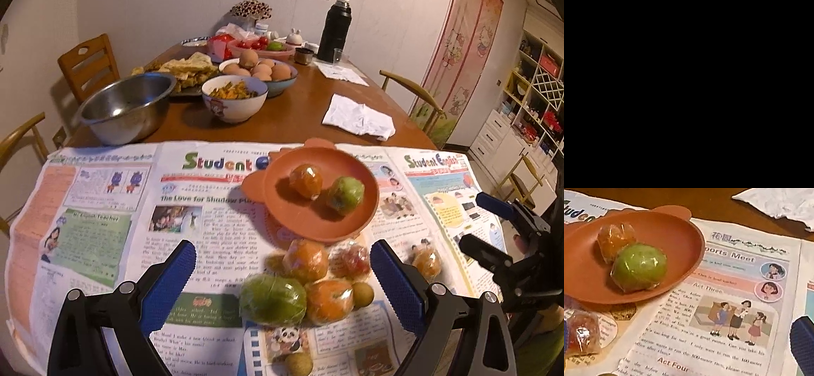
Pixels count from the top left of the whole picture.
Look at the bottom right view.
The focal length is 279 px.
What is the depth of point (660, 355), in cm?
20.5
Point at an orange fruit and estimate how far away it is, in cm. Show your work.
Pixel: (616, 240)
Edges: (600, 251), (630, 224)
Apparent size = √((630 − 600)² + (251 − 224)²) = 40 px
Actual size ≈ 4.0 cm
Depth = focal length × actual size / apparent size = 279 × 4.0 / 40 = 27.9 cm
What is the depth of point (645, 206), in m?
0.39
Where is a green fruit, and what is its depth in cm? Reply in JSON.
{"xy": [639, 268], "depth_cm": 23.6}
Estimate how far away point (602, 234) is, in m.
0.28
